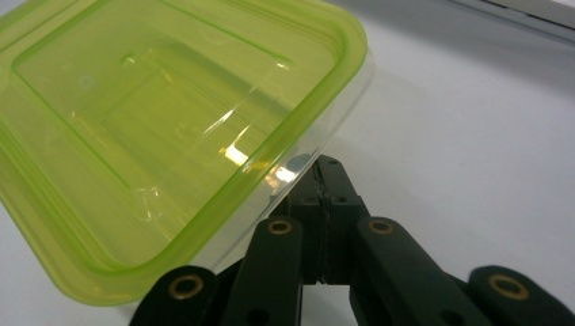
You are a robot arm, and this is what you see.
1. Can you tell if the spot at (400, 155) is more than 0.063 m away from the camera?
Yes
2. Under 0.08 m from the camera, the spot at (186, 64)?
No
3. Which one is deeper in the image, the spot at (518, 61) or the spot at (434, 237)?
It's the spot at (518, 61).
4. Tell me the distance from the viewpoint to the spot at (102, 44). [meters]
The camera is 0.190 m from the spot at (102, 44).
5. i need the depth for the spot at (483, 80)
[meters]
0.146 m.
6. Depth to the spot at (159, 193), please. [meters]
The spot at (159, 193) sits about 0.126 m away.
